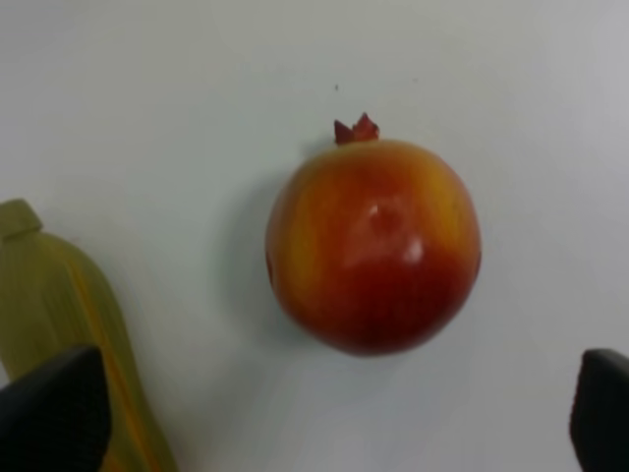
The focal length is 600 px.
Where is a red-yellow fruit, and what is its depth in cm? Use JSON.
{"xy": [373, 246], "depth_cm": 18.0}
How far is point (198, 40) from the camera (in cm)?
25.1
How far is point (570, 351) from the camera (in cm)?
25.5
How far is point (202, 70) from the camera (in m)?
0.252
